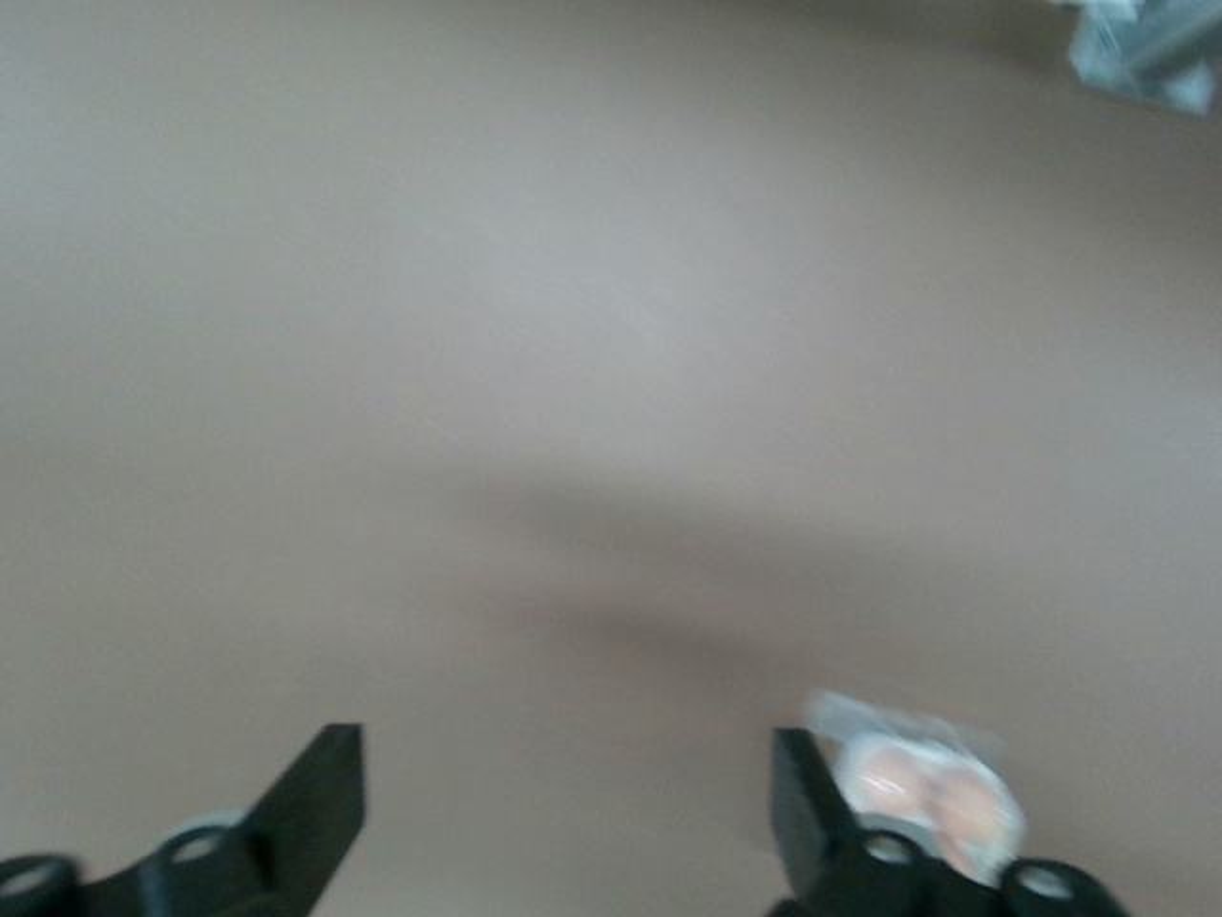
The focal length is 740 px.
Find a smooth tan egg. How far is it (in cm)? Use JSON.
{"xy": [892, 788], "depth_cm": 46.1}
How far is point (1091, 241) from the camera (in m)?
0.44
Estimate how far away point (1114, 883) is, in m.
0.50
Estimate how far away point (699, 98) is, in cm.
43.4
